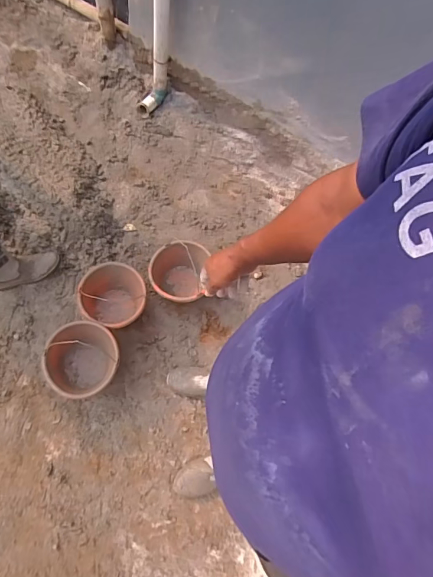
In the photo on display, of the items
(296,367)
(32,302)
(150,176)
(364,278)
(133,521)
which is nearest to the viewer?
(364,278)

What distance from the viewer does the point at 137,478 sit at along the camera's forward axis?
1313 millimetres

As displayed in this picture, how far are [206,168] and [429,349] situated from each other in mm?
1749

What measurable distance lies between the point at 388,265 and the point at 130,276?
1336 mm

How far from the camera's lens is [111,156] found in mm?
1848

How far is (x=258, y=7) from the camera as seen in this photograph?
1360mm

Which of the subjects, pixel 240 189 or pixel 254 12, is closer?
pixel 254 12

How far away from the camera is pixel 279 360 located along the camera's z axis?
331 mm

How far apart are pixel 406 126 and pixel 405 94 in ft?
0.157

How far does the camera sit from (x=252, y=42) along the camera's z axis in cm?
147.4

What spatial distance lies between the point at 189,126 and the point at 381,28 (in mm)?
882

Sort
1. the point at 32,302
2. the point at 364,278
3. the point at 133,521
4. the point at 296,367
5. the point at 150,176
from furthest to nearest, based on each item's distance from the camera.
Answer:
the point at 150,176, the point at 32,302, the point at 133,521, the point at 296,367, the point at 364,278

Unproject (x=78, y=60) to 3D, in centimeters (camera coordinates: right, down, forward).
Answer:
(-73.3, -121.2, 197.1)

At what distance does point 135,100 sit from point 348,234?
6.537ft

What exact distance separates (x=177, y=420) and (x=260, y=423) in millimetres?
1125

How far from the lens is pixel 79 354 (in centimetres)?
143.7

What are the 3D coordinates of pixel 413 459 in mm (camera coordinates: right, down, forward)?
(98, 86, 213)

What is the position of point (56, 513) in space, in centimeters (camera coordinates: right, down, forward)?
(-51.7, 72.0, 124.9)

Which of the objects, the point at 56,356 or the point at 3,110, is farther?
the point at 3,110

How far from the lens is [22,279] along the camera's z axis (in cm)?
148.1

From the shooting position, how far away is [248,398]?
0.353m

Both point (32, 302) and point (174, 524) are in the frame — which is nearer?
point (174, 524)

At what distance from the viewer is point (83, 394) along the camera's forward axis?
1254 mm
